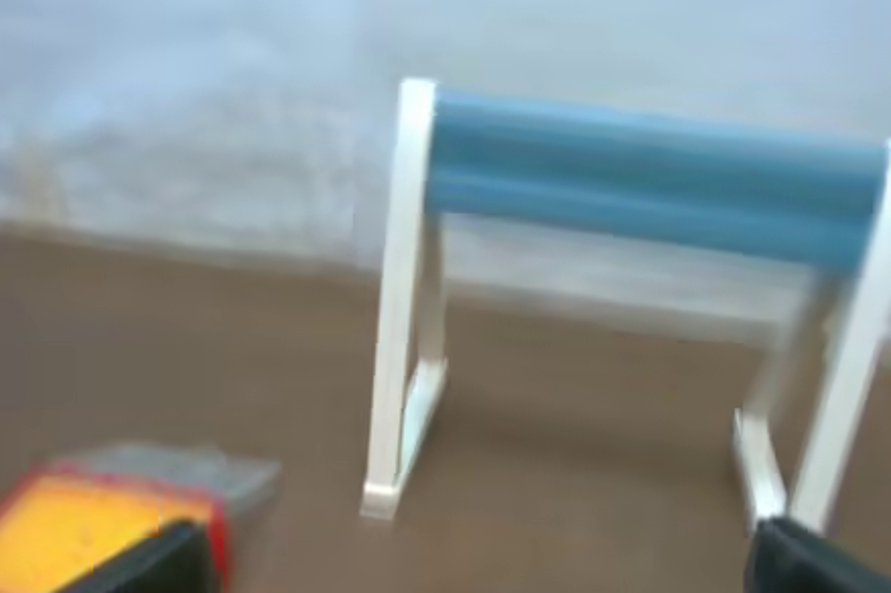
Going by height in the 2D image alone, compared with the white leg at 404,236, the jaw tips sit lower.
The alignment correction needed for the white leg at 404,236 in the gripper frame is 5.3 centimetres left and 7.8 centimetres down.
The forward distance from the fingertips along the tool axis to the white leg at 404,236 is 32.1 centimetres.
